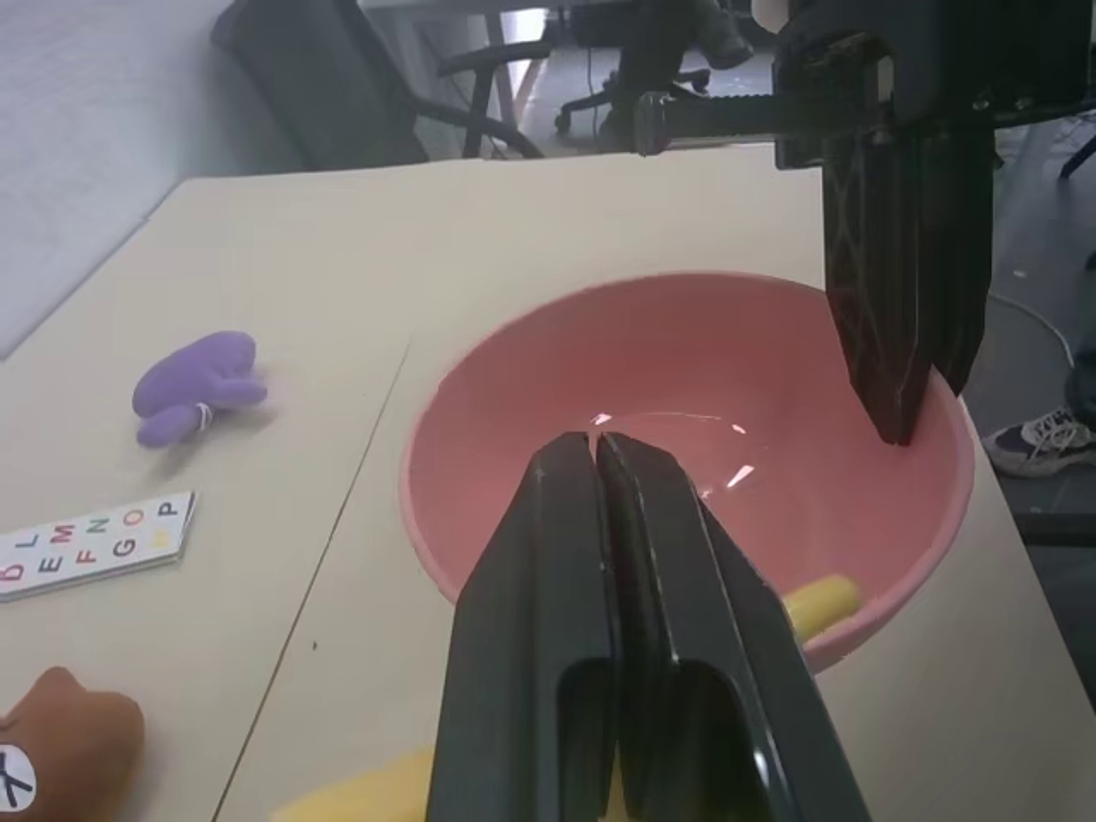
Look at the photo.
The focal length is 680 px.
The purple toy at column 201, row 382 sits 0.503 m from the camera.
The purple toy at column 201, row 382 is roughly 0.095 m across.
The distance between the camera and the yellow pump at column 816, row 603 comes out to 0.106 m.
